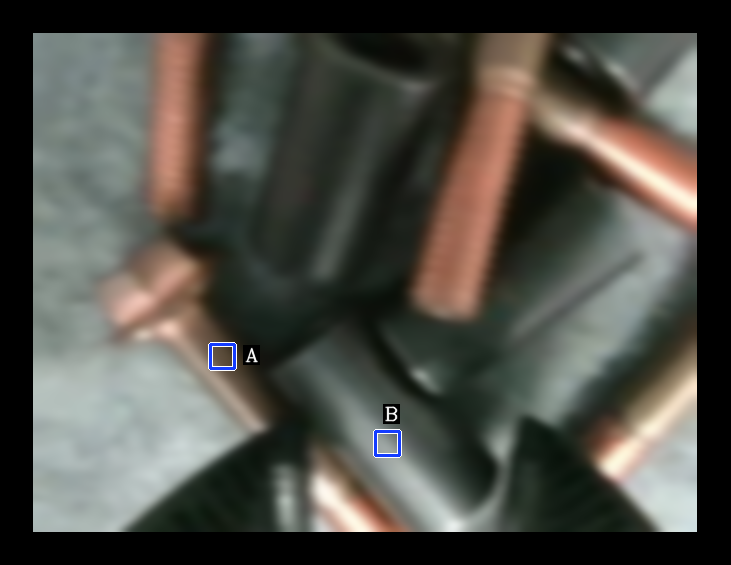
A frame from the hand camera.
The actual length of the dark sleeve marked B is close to 3.3 cm.
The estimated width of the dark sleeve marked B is 1.5 cm.
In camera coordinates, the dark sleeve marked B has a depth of 11.2 cm.
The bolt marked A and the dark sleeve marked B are 2.6 cm apart.
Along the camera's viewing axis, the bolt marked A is 11.6 cm out.
